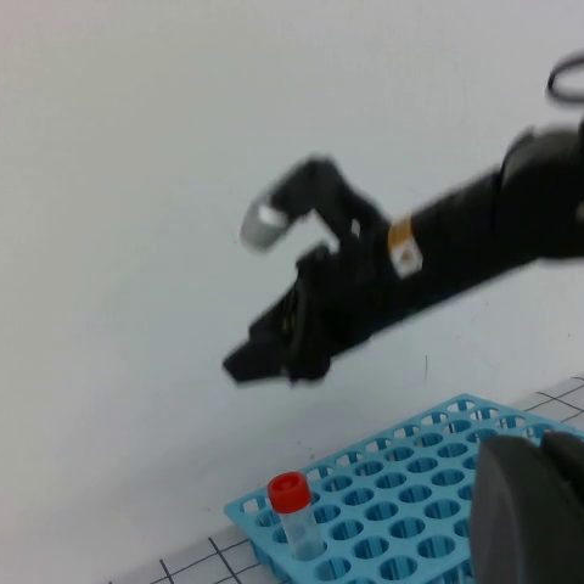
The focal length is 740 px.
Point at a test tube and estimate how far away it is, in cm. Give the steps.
Position in the image: (288, 489)
Edge pixels: (281, 522), (312, 510)
Size in the image = √((312 − 281)² + (522 − 510)²) = 33 px
Actual size ≈ 2.4 cm
Depth = focal length × actual size / size in the image = 740 × 2.4 / 33 = 53.8 cm
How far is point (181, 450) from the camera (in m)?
0.68
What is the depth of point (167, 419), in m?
0.66
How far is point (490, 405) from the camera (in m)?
0.69
